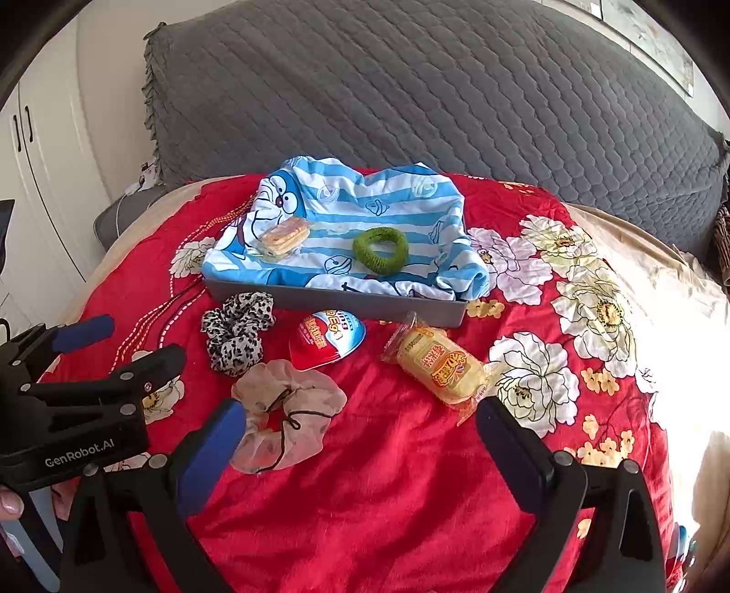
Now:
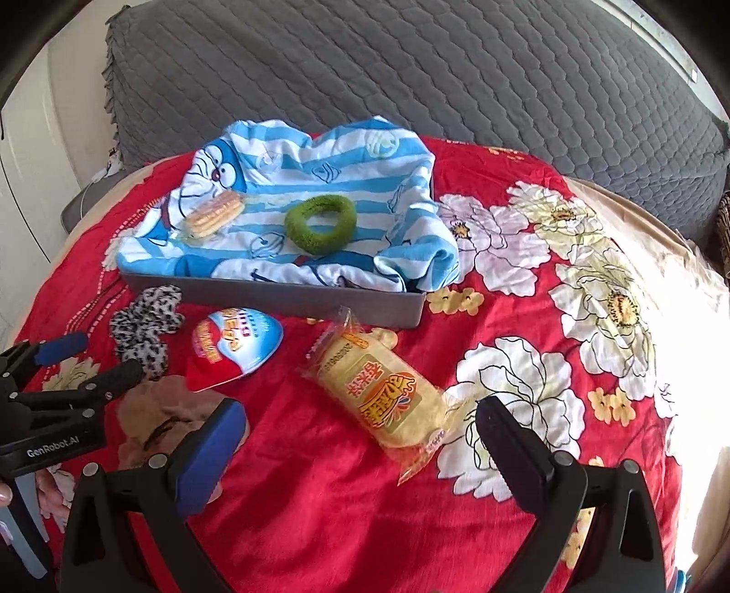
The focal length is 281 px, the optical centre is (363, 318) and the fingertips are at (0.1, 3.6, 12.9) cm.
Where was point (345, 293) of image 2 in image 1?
[413, 302]
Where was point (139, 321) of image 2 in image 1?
[234, 319]
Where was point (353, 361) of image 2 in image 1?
[424, 345]
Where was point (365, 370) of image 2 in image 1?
[433, 350]
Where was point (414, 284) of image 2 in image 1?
[460, 296]
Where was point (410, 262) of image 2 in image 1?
[459, 280]
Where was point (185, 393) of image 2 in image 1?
[294, 372]
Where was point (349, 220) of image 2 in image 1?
[404, 248]
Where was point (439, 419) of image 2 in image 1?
[482, 379]
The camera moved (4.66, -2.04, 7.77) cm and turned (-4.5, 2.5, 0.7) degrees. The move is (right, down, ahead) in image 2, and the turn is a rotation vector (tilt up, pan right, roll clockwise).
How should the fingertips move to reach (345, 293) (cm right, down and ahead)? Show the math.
Same point in image 1: (413, 302)
Lens distortion: small
Without the rotation = (413, 302) rotated by (4.5, -2.5, -0.7) degrees = (400, 279)
Disparity in x = 400 - 345 = 55 px
Pixels from centre = 400 - 363 = 37 px
Depth = (focal length × move right - pixels from centre × move ahead) / disparity = (281 × 4.66 - 37 × 7.77) / 55 = (1309.46 - 287.49) / 55 = 1021.97 / 55 = 18.6 cm
Right of the camera = (x - centre x) × depth / focal length = (345 - 363) × 18.6 / 281 = -1.2 cm
Down from the camera = (y - centre y) × depth / focal length = (293 - 318) × 18.6 / 281 = -1.7 cm
Offset = (right, down, depth) - fingertips = (-1.2, -1.7, 18.6) - (0.1, 3.6, 12.9) = (-1.3, -5.3, 5.7) cm
Between the fingers? no
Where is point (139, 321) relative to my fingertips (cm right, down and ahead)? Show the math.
Same point in image 1: (234, 319)
Lens distortion: too large to triangulate
Depth by eye ≈ 18.6 cm
Right of the camera ≈ -19.3 cm
Down from the camera ≈ 0.2 cm
Offset = (right, down, depth) - fingertips = (-19.3, 0.2, 18.6) - (0.1, 3.6, 12.9) = (-19.4, -3.4, 5.7) cm
Between the fingers? no
